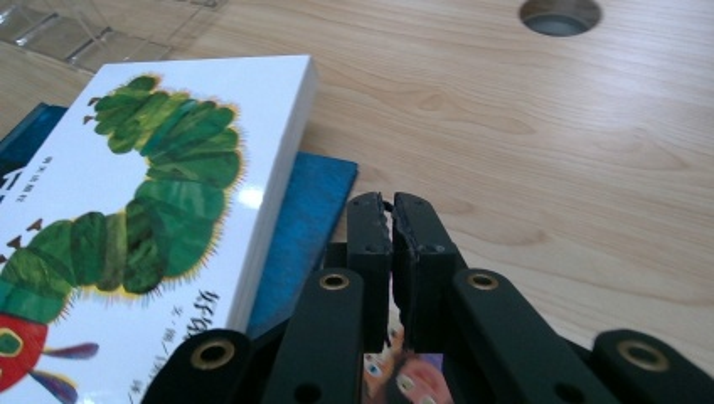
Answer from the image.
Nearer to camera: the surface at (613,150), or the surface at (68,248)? Should be the surface at (68,248).
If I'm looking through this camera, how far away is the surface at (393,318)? About 13.3 cm.
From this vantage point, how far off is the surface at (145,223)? Depth: 14.8 cm.
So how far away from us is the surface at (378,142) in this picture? It's about 20.7 cm away.
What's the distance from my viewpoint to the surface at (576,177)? That's 17.6 cm.
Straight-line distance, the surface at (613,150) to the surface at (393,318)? It comes to 14.2 cm.
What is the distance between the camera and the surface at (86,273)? Around 14.0 cm.
